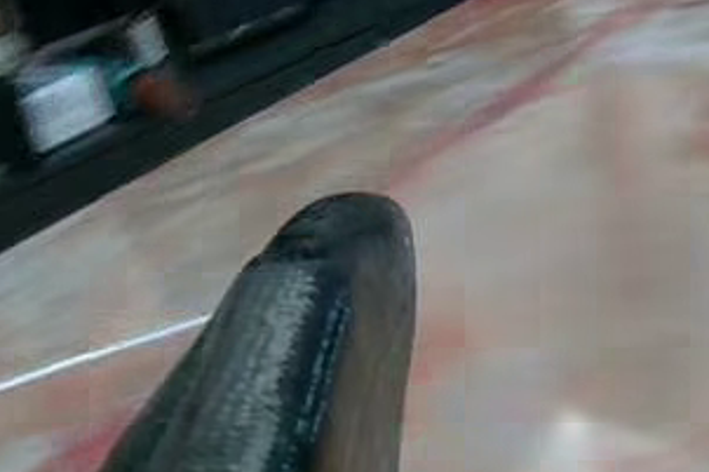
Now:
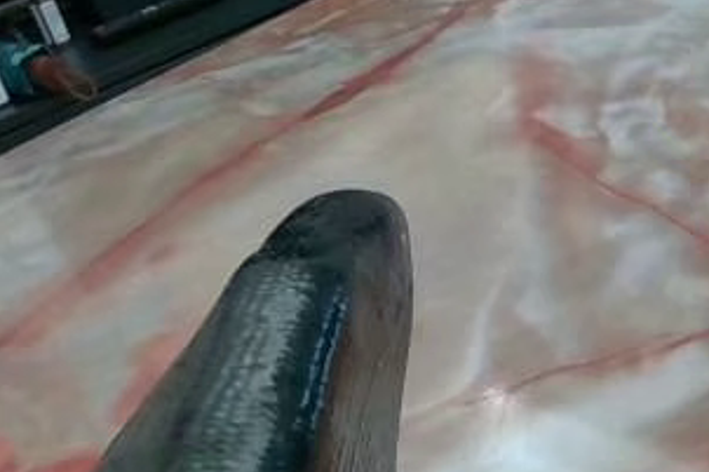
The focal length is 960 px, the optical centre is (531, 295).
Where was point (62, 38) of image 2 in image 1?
[162, 56]
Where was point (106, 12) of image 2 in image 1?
[200, 32]
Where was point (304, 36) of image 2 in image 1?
[444, 50]
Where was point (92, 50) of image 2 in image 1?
[190, 68]
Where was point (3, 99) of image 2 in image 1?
[108, 116]
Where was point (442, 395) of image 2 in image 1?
[696, 419]
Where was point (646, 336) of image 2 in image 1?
out of view
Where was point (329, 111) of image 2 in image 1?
[490, 125]
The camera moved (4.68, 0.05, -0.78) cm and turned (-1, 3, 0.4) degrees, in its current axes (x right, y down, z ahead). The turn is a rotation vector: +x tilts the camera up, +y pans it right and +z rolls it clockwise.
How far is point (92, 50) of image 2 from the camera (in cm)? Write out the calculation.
In image 1: (190, 68)
Lens distortion: small
With the camera's turn undone = (190, 68) rotated by (1, -3, -0.4) degrees = (129, 48)
Parallax in x = 129 − 92 = 37 px
Pixels from centre = 129 − 531 = -402 px
Depth = (focal length × move right − pixels from centre × move ahead) ÷ parallax = (960 × 4.68 − (-402) × (-0.78)) ÷ 37 = (4492.8 − 313.56) ÷ 37 = 4179.24 ÷ 37 = 113.0 cm
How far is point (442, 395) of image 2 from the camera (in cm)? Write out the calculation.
In image 1: (696, 419)
Lens distortion: small
With the camera's turn undone = (696, 419) rotated by (1, -3, -0.4) degrees = (645, 400)
Parallax in x = 645 − 442 = 203 px
Pixels from centre = 645 − 531 = 114 px
Depth = (focal length × move right − pixels from centre × move ahead) ÷ parallax = (960 × 4.68 − 114 × (-0.78)) ÷ 203 = (4492.8 − (-88.92)) ÷ 203 = 4581.72 ÷ 203 = 22.6 cm
